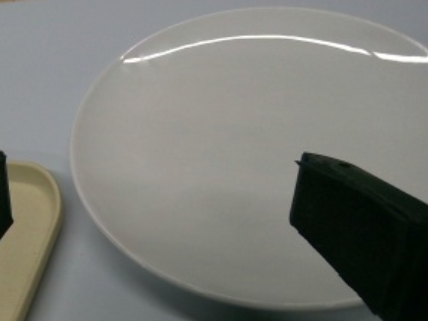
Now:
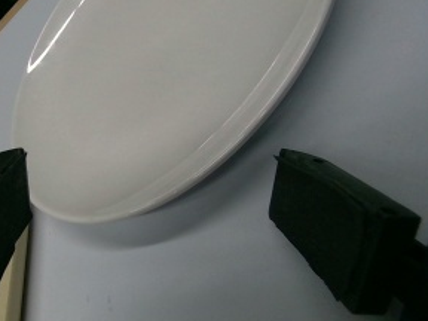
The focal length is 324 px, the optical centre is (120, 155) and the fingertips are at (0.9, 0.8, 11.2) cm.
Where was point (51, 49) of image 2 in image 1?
[160, 58]
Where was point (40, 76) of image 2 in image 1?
[132, 74]
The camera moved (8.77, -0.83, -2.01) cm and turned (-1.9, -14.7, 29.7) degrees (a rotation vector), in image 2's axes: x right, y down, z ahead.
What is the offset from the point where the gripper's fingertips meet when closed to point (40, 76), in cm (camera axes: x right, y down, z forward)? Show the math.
In image 1: (132, 74)
Lens distortion: small
With the camera's turn undone = (132, 74) rotated by (1.9, 14.7, -29.7) degrees = (167, 44)
Disparity in x = 167 − 40 = 127 px
Pixels from centre = 167 − 120 = 47 px
Depth = (focal length × move right − pixels from centre × move ahead) / disparity = (324 × 8.77 − 47 × (-2.01)) / 127 = (2841.48 − (-94.47)) / 127 = 2935.95 / 127 = 23.1 cm
Right of the camera = (x − centre x) × depth / focal length = (40 − 120) × 23.1 / 324 = -5.7 cm
Down from the camera = (y − centre y) × depth / focal length = (76 − 155) × 23.1 / 324 = -5.6 cm
Offset = (right, down, depth) − fingertips = (-5.7, -5.6, 23.1) − (0.9, 0.8, 11.2) = (-6.6, -6.4, 11.9) cm
If I closed now, would that point be between the fingertips? no
